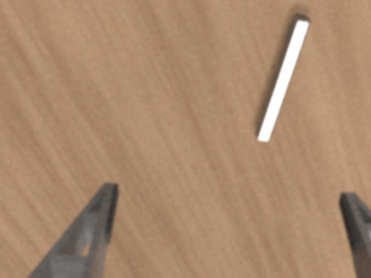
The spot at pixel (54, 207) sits 27.4 cm from the camera.
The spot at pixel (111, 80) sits 22.7 cm from the camera.
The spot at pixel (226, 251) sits 28.9 cm from the camera.
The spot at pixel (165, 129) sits 24.1 cm from the camera.
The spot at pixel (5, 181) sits 26.4 cm from the camera.
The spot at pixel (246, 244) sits 28.6 cm from the camera.
